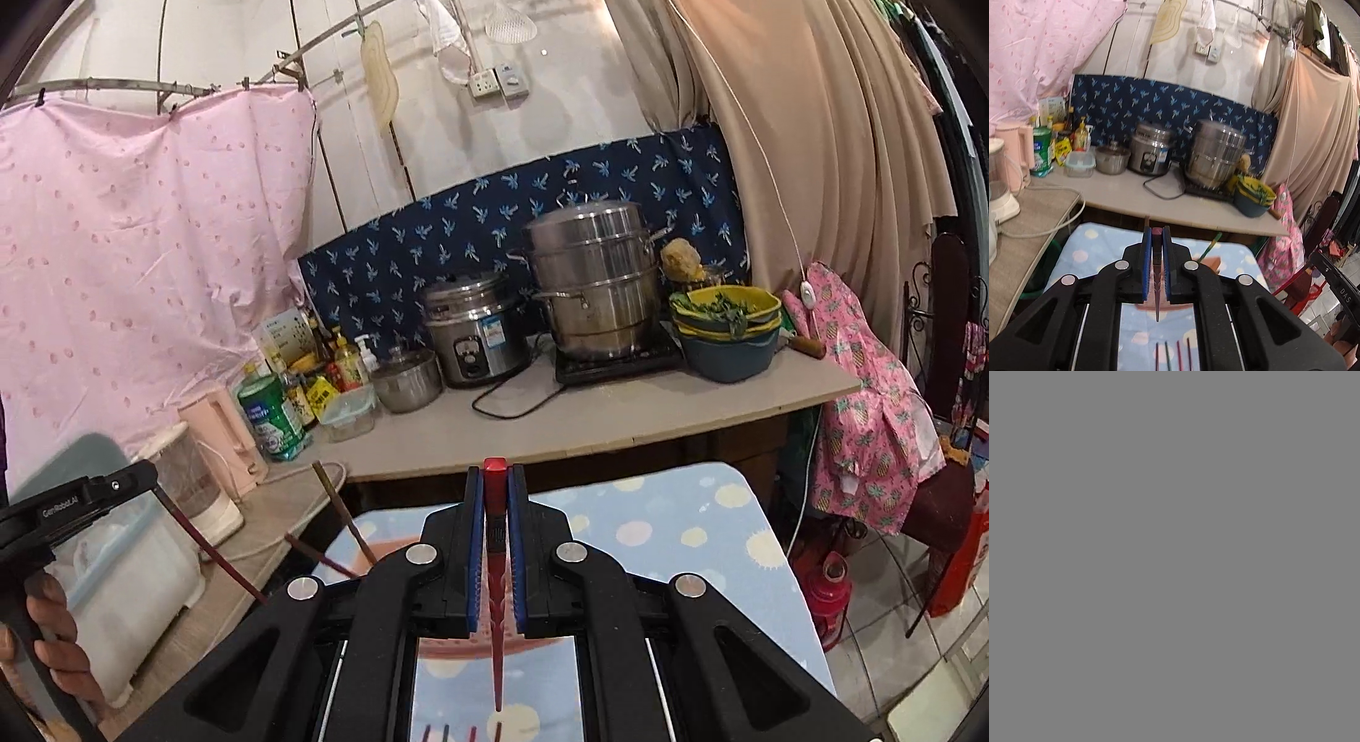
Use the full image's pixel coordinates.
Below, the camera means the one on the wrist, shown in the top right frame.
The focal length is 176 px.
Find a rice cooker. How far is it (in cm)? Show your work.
Location: (1150, 153)
Opposite edges: (1148, 175), (1151, 124)
Size in pixels = sqrt((1151 - 1148)**2 + (175 - 124)**2) = 51 px
True size ~ 26.7 cm
Distance = focal length * true size / size in pixels = 176 * 26.7 / 51 = 92.1 cm
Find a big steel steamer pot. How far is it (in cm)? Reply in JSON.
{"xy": [1215, 156], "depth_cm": 78.8}
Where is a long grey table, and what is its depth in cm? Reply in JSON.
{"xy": [1133, 197], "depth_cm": 74.6}
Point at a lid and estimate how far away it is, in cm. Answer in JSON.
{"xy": [1113, 148], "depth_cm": 86.0}
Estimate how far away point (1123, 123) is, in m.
1.103
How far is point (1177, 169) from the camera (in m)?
1.146
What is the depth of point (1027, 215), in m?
0.442
